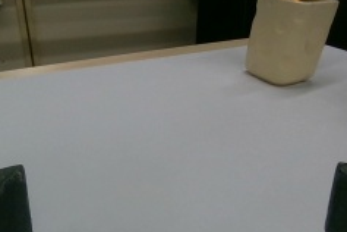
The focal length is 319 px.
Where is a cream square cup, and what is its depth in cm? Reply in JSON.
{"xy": [291, 40], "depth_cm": 40.4}
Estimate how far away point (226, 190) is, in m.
0.255
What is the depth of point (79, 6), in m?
1.467
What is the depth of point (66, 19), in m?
1.469
